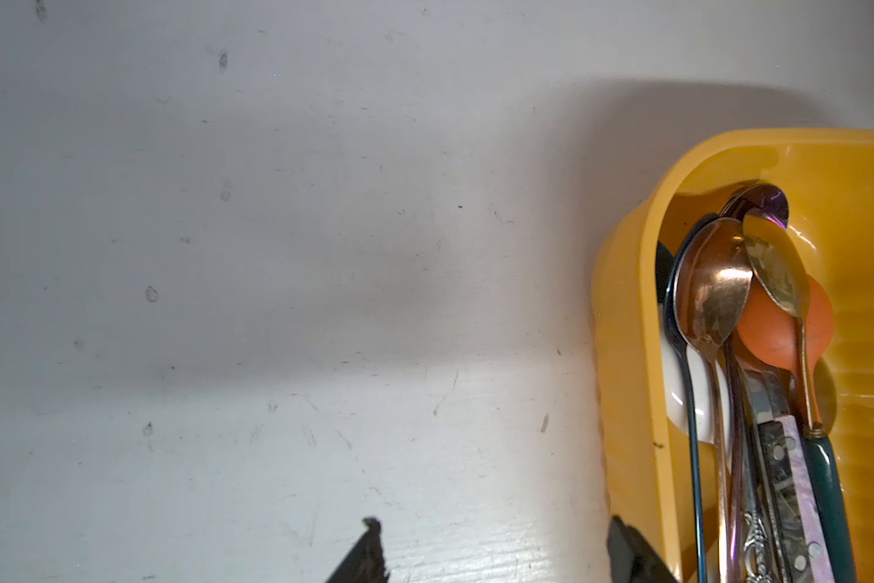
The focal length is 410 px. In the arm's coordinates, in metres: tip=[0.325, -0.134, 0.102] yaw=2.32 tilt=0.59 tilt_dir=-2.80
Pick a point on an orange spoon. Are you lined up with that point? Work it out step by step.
Orange spoon: at (784, 333)
Where the gripper would land: (446, 449)
Error right in the picture ~ 0.145 m
Error up in the picture ~ 0.046 m
Picture right, in the arm's axes = (cos(yaw), sin(yaw)) = (cos(2.32), sin(2.32)) = (-0.681, 0.732)
Picture up, in the arm's axes = (-sin(yaw), cos(yaw)) = (-0.732, -0.681)
Move = error right * picture right + error up * picture up = 0.145 * (-0.681, 0.732) + 0.046 * (-0.732, -0.681) = (-0.132, 0.075) m
Target = tip + move = (0.325, -0.134) + (-0.132, 0.075) = (0.193, -0.059) m
Length of the move = sqrt((-0.132)**2 + 0.075**2) = 0.152 m
Lined up (within 0.02 m)? 0.152 >= 0.02, so no
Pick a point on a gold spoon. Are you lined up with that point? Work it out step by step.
Gold spoon: at (778, 276)
Where the gripper would land: (446, 449)
Error right in the picture ~ 0.138 m
Error up in the picture ~ 0.069 m
Picture right, in the arm's axes = (cos(yaw), sin(yaw)) = (cos(2.32), sin(2.32)) = (-0.681, 0.732)
Picture up, in the arm's axes = (-sin(yaw), cos(yaw)) = (-0.732, -0.681)
Move = error right * picture right + error up * picture up = 0.138 * (-0.681, 0.732) + 0.069 * (-0.732, -0.681) = (-0.144, 0.054) m
Target = tip + move = (0.325, -0.134) + (-0.144, 0.054) = (0.181, -0.080) m
Length of the move = sqrt((-0.144)**2 + 0.054**2) = 0.154 m
Lined up (within 0.02 m)? 0.154 >= 0.02, so no
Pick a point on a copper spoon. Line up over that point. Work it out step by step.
Copper spoon: at (718, 291)
Where the gripper would land: (446, 449)
Error right in the picture ~ 0.110 m
Error up in the picture ~ 0.063 m
Picture right, in the arm's axes = (cos(yaw), sin(yaw)) = (cos(2.32), sin(2.32)) = (-0.681, 0.732)
Picture up, in the arm's axes = (-sin(yaw), cos(yaw)) = (-0.732, -0.681)
Move = error right * picture right + error up * picture up = 0.110 * (-0.681, 0.732) + 0.063 * (-0.732, -0.681) = (-0.121, 0.038) m
Target = tip + move = (0.325, -0.134) + (-0.121, 0.038) = (0.204, -0.096) m
Length of the move = sqrt((-0.121)**2 + 0.038**2) = 0.127 m
Already lined up (within 0.02 m)? 0.127 >= 0.02, so no
